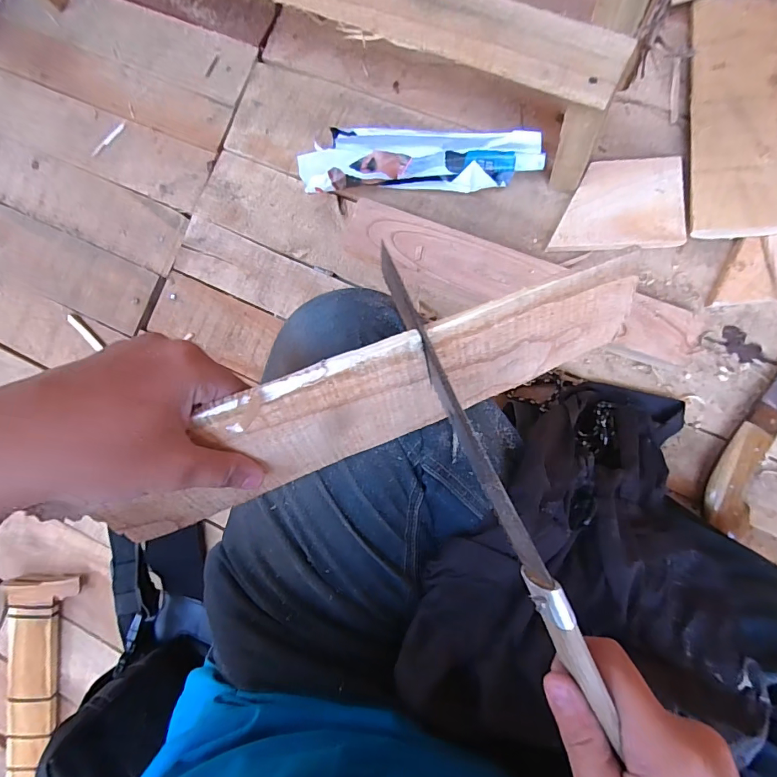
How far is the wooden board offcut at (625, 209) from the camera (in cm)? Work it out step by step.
Opposite edges: (547, 245), (686, 237)
Actual size ~ 15.3 cm
Size in the image = sqrt((686 - 547)**2 + (245 - 237)**2) = 139 px
Focal length ~ 430 px
Distance from the camera = focal length * actual size / size in the image = 430 * 15.3 / 139 = 47.3 cm
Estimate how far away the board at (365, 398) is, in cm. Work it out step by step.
Opposite edges: (99, 510), (637, 282)
Actual size ~ 33.7 cm
Size in the image = sqrt((637 - 99)**2 + (510 - 282)**2) = 584 px
Distance from the camera = focal length * actual size / size in the image = 430 * 33.7 / 584 = 24.8 cm
